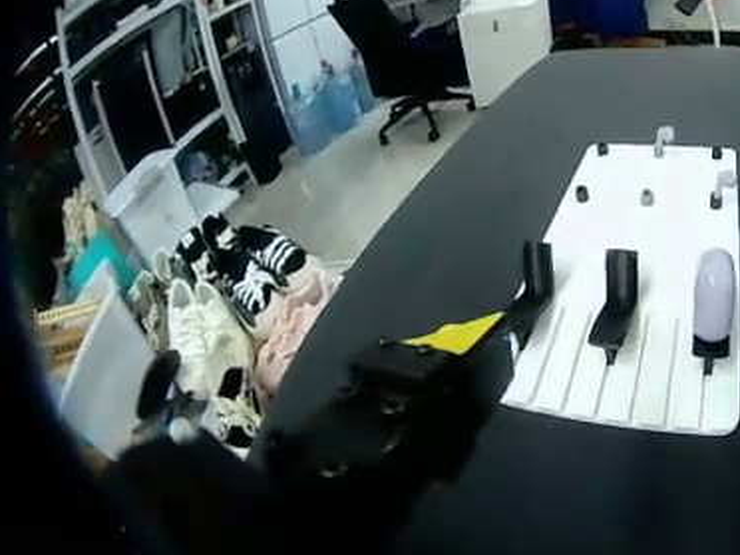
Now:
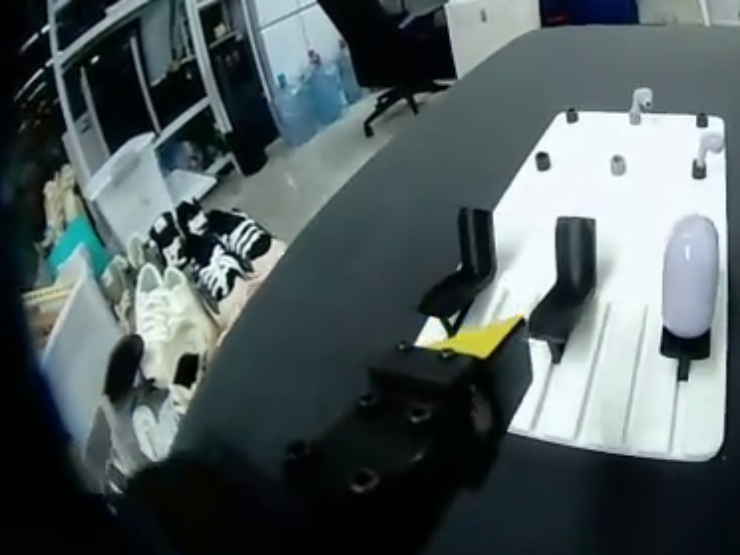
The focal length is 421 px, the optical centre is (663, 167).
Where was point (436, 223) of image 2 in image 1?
[487, 248]
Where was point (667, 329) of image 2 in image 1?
[696, 336]
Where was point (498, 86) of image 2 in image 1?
[528, 117]
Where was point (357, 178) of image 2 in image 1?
[406, 205]
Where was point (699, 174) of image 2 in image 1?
[716, 204]
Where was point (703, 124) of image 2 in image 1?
[717, 156]
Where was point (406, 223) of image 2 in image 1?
[463, 249]
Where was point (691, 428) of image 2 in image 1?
[715, 410]
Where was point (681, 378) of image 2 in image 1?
[707, 373]
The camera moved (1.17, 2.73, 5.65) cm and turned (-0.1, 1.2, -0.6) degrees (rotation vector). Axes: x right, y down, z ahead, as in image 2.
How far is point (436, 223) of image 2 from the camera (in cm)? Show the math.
In image 1: (487, 248)
Lens distortion: too large to triangulate
Depth ≈ 27.6 cm
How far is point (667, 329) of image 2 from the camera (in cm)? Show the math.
In image 1: (696, 336)
Lens distortion: too large to triangulate
Depth ≈ 16.9 cm
